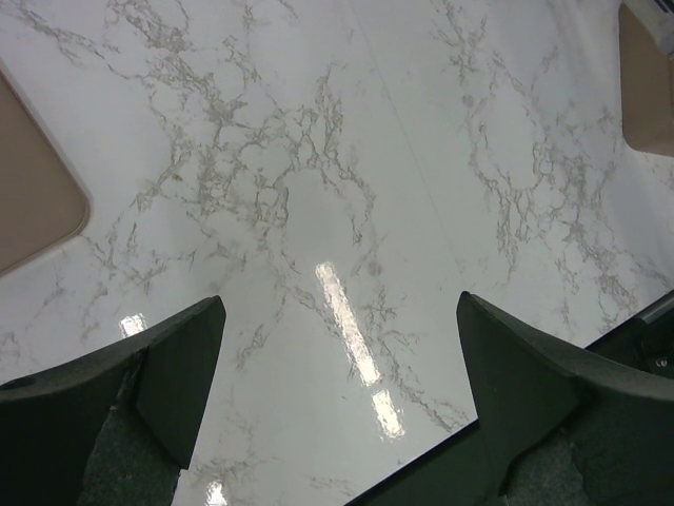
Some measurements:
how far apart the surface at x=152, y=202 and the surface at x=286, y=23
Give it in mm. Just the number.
191
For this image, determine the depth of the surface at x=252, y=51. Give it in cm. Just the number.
34.2
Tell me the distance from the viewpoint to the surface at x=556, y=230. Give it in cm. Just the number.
42.7
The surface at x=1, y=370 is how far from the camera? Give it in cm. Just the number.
27.4
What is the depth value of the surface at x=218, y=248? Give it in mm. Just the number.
323
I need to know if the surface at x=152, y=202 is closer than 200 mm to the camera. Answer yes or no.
no
